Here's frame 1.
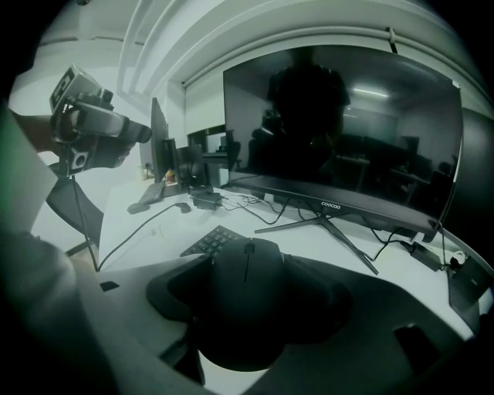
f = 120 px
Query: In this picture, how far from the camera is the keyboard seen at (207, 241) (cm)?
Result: 26.4 cm.
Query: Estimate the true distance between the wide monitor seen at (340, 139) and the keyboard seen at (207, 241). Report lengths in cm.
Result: 36.3 cm.
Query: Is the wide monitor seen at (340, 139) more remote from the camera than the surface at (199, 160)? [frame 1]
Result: No.
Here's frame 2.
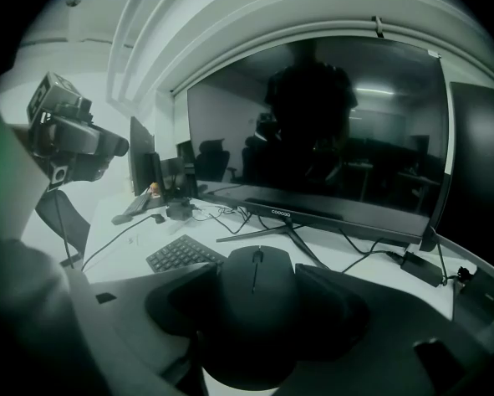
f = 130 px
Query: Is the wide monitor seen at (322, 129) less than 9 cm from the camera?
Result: No.
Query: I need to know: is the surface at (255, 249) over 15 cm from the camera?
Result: No.
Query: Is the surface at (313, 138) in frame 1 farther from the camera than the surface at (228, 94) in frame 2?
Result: No.
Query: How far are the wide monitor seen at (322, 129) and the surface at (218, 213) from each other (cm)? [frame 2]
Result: 46.7 cm.
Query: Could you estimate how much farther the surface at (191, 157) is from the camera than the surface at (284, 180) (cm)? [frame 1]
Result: 41.4 cm.
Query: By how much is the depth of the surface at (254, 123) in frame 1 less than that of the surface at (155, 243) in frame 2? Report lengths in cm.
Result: 7.8 cm.
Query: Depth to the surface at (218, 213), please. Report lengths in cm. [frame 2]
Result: 53.0 cm.
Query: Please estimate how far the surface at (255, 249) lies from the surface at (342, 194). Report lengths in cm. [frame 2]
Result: 19.2 cm.
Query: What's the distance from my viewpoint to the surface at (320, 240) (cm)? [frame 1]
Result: 27.5 cm.
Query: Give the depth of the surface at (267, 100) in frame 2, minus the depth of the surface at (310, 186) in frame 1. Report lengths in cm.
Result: -3.7 cm.
